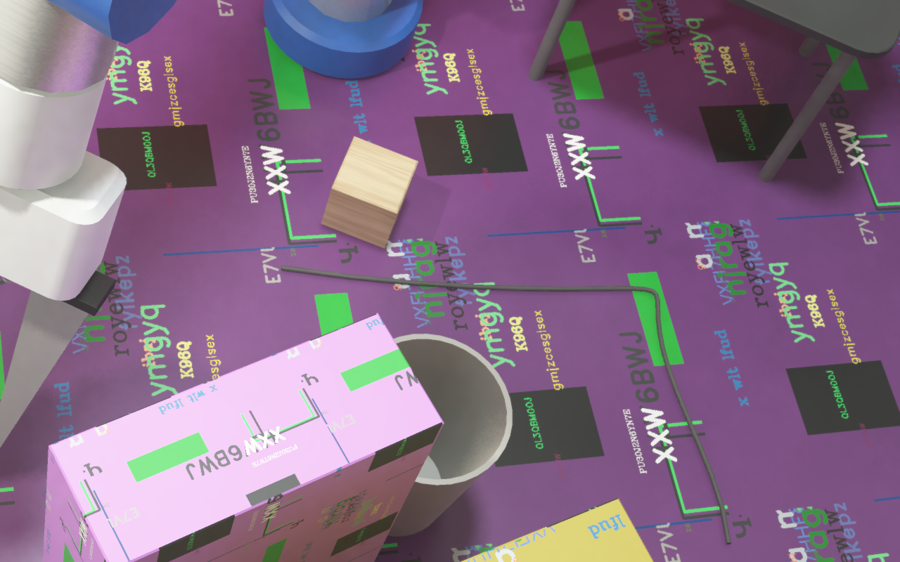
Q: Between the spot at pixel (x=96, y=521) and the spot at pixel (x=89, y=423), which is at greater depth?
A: the spot at pixel (x=89, y=423)
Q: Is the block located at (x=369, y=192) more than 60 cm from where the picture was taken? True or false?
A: true
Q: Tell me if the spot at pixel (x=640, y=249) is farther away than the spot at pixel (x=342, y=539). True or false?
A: true
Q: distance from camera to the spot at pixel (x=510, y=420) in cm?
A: approx. 85.7 cm
